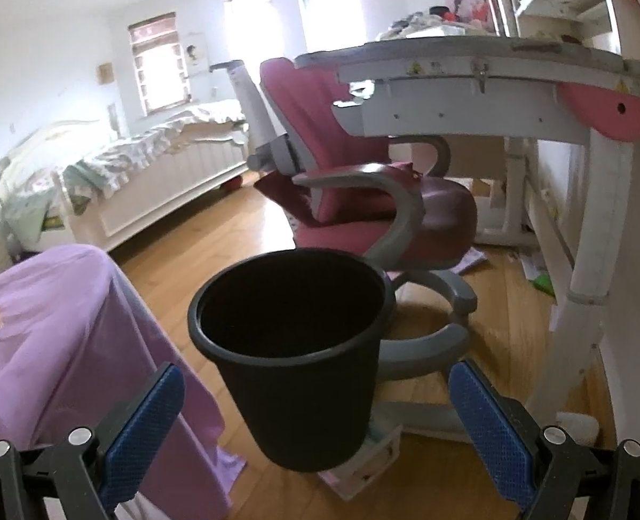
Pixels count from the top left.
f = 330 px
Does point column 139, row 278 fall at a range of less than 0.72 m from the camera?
nope

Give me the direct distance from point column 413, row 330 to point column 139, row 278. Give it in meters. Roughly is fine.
roughly 1.4 m

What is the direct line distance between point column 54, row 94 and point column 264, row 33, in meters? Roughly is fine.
roughly 2.6 m

